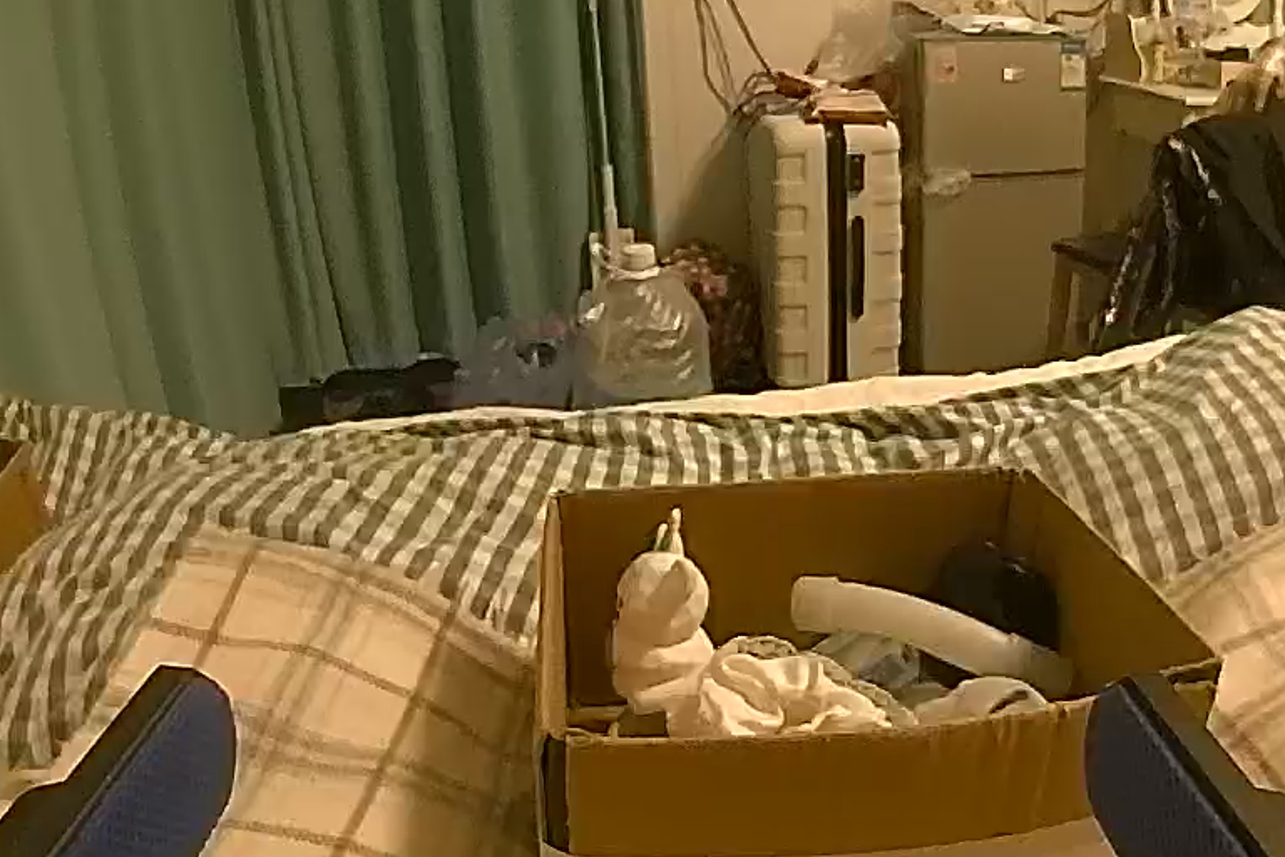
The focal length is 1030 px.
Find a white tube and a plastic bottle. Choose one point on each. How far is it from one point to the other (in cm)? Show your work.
White tube: at (824, 601), depth ≈ 42.1 cm
Plastic bottle: at (636, 330), depth ≈ 187.6 cm
Gap across the image ≈ 21.5 cm
Depth gap = 187.6 - 42.1 = 145.5 cm
Total distance = sqrt(gap across the image^2 + depth gap^2) = sqrt(21.5^2 + 145.5^2) = 147.1 cm
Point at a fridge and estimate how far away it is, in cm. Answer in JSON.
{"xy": [999, 102], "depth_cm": 203.9}
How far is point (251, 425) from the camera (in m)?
2.078
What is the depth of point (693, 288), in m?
2.180
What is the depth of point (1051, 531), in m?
0.422
